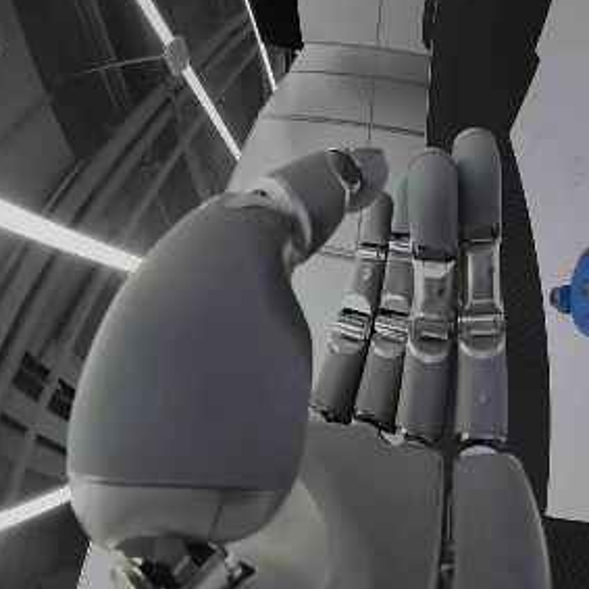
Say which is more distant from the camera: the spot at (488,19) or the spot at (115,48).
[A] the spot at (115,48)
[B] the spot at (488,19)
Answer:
[A]
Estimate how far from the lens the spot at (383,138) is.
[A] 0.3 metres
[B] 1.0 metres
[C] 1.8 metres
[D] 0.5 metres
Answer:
[C]
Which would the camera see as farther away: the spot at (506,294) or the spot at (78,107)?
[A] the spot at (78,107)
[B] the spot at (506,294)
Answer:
[A]
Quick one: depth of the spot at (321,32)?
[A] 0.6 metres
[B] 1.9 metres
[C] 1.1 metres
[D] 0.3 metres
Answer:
[B]
